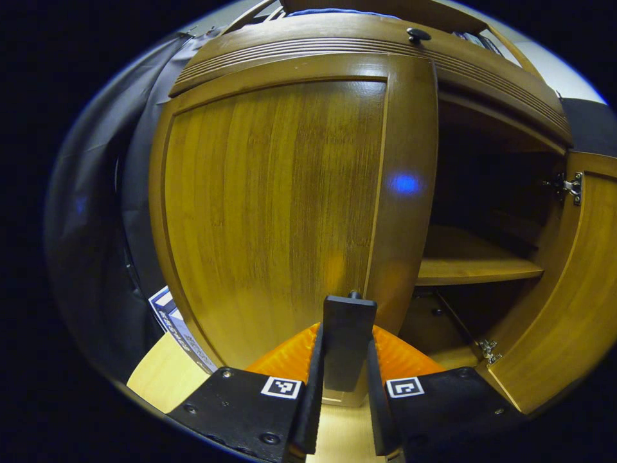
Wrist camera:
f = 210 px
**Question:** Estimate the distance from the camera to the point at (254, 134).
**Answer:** approximately 5 inches

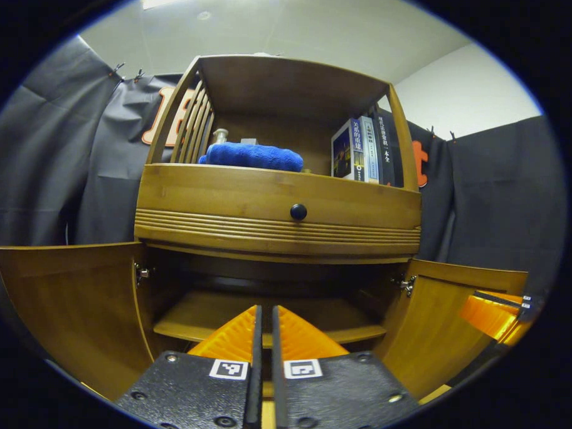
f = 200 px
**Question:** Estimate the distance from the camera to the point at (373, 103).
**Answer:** approximately 20 inches

